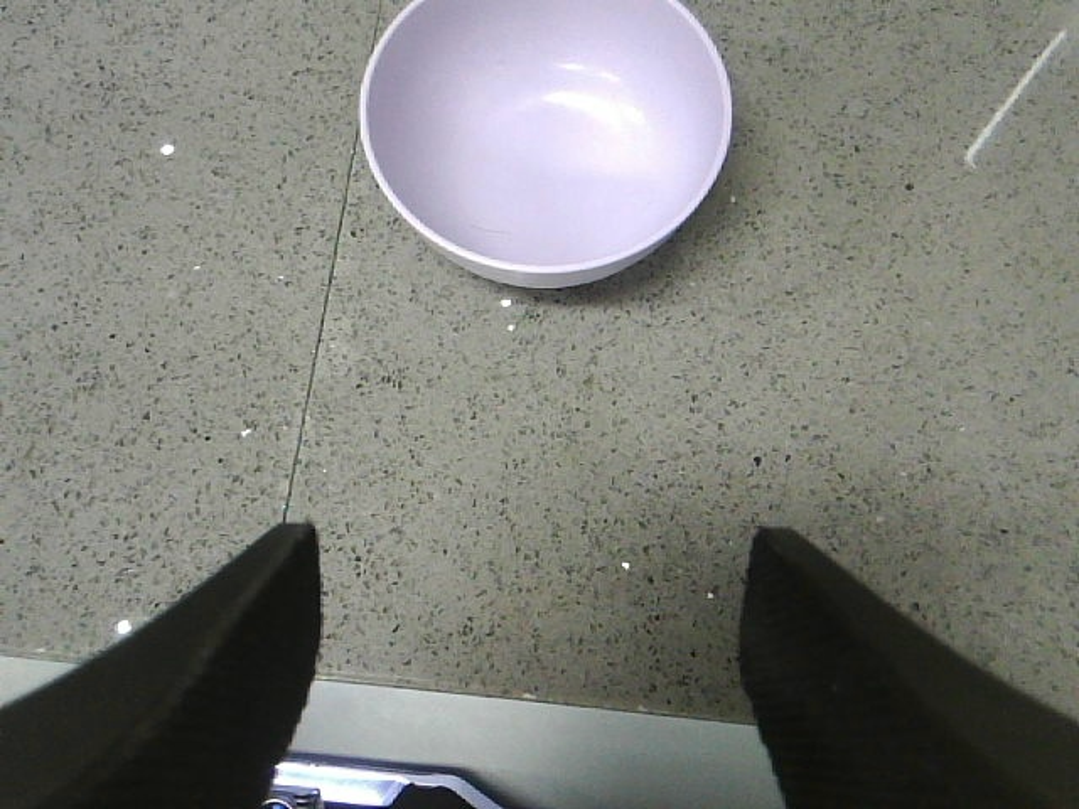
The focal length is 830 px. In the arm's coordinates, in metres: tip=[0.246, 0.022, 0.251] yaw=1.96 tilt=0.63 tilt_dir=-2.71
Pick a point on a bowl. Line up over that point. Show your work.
Bowl: pixel (545, 135)
Going straight down, the gripper lands at: (542, 597)
Offset right in the image ≈ -0.001 m
Offset up in the image ≈ 0.187 m
Image right, in the arm's axes = (cos(yaw), sin(yaw)) = (cos(1.96), sin(1.96)) = (-0.379, 0.925)
Image up, in the arm's axes = (-sin(yaw), cos(yaw)) = (-0.925, -0.379)
Move = offset right × image right + offset up × image up = -0.001 × (-0.379, 0.925) + 0.187 × (-0.925, -0.379) = (-0.173, -0.072) m
Target = tip + move = (0.246, 0.022) + (-0.173, -0.072) = (0.073, -0.050) m
Length of the move = √((-0.173)² + (-0.072)²) = 0.187 m
Lined up before the move (within 0.02 m)? 0.187 ≥ 0.02, so no
